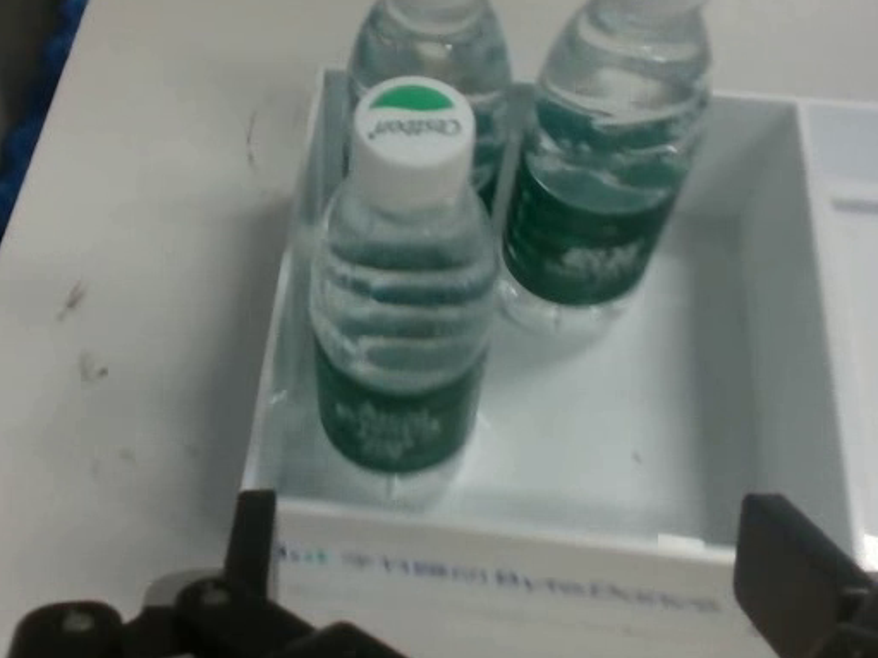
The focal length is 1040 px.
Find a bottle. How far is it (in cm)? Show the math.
Pixel: (402, 291)
Edge pixels: (312, 282), (494, 298)
Apparent size = sqrt((494 - 312)**2 + (298 - 282)**2) = 183 px
True size ~ 5.5 cm
Distance from the camera = focal length * true size / apparent size = 1040 * 5.5 / 183 = 31.3 cm
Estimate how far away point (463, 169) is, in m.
0.273
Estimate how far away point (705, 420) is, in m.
0.429
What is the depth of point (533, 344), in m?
0.450
